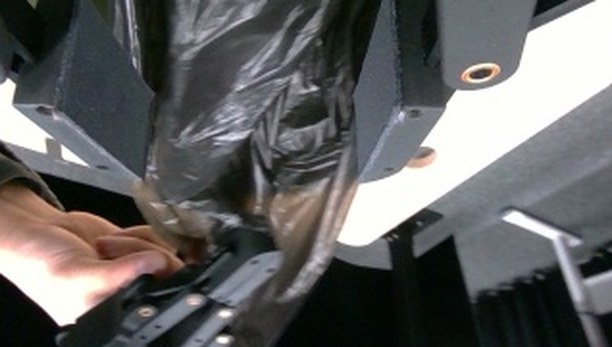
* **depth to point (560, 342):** 217.6 cm
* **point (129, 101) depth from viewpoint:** 9.2 cm
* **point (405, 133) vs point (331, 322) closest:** point (405, 133)
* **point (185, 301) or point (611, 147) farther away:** point (611, 147)
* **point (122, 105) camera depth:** 8.9 cm
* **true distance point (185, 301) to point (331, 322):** 136.1 cm
